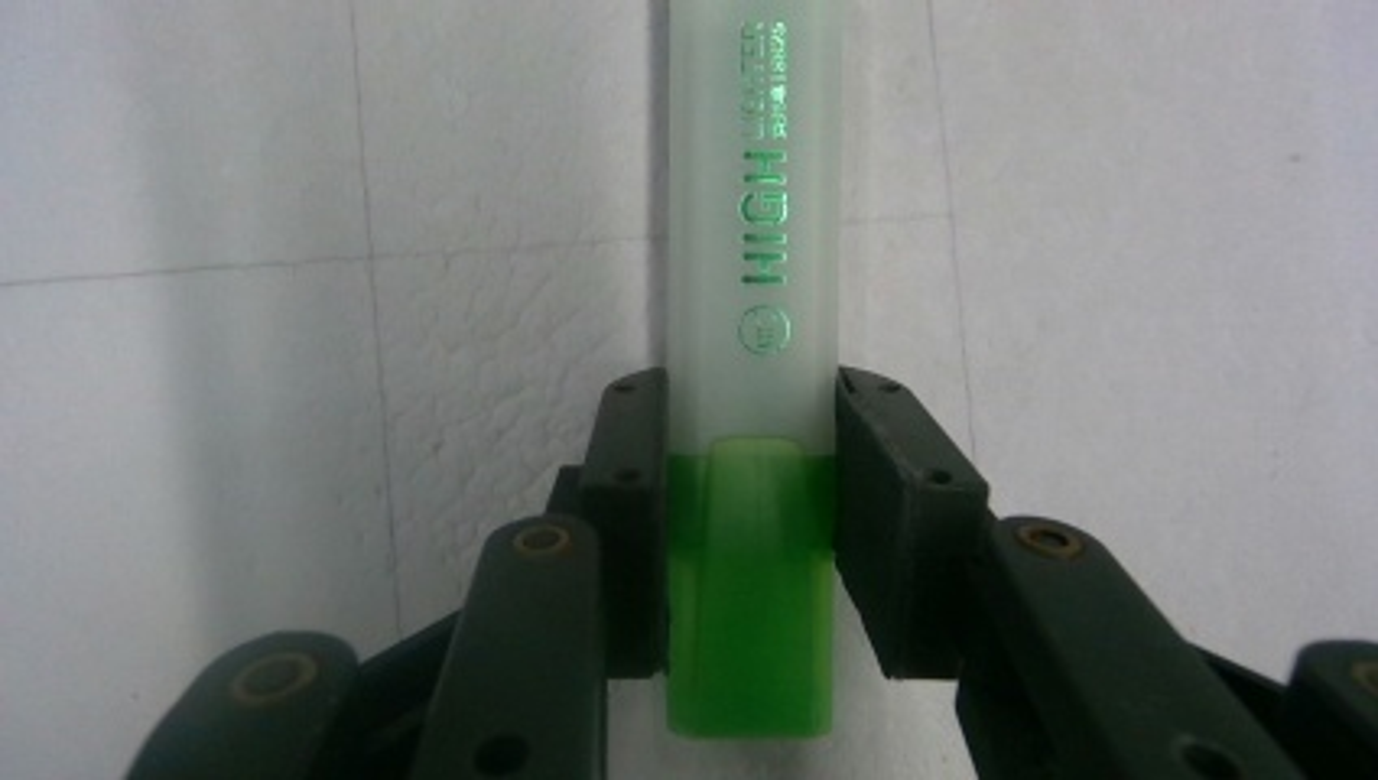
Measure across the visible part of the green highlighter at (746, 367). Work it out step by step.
Physical size ≈ 2.0 cm
Opposite edges: (670, 367), (833, 369)
Size in pixels = √((833 − 670)² + (369 − 367)²) = 163 px
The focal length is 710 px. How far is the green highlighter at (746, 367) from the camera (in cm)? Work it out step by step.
Distance from the camera = focal length × physical size ÷ size in pixels = 710 × 2.0 ÷ 163 = 8.7 cm
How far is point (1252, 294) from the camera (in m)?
0.118
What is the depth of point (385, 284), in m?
0.109
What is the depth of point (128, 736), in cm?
10.8
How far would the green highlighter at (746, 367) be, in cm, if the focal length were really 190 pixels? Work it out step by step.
Distance from the camera = focal length × physical size ÷ size in pixels = 190 × 2.0 ÷ 163 = 2.3 cm
